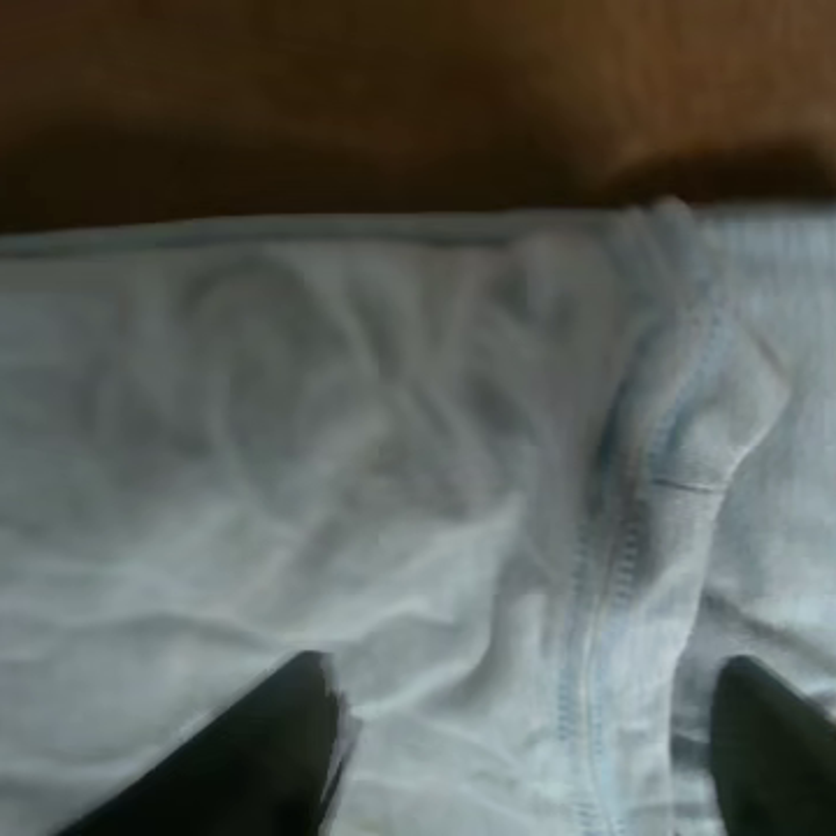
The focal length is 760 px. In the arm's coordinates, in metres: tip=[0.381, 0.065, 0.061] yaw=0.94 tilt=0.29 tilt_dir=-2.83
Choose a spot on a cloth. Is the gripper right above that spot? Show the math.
Cloth: at (451, 451)
Going straight down, the gripper lands at: (573, 558)
Offset right in the picture ~ -0.022 m
Offset up in the picture ~ 0.018 m
Picture right, in the arm's axes = (cos(yaw), sin(yaw)) = (cos(0.94), sin(0.94)) = (0.590, 0.808)
Picture up, in the arm's axes = (-sin(yaw), cos(yaw)) = (-0.808, 0.590)
Move = offset right * picture right + offset up * picture up = -0.022 * (0.590, 0.808) + 0.018 * (-0.808, 0.590) = (-0.028, -0.007) m
Target = tip + move = (0.381, 0.065) + (-0.028, -0.007) = (0.353, 0.058) m
Length of the move = sqrt((-0.028)**2 + (-0.007)**2) = 0.029 m
Lined up (within 0.02 m)? 0.029 >= 0.02, so no
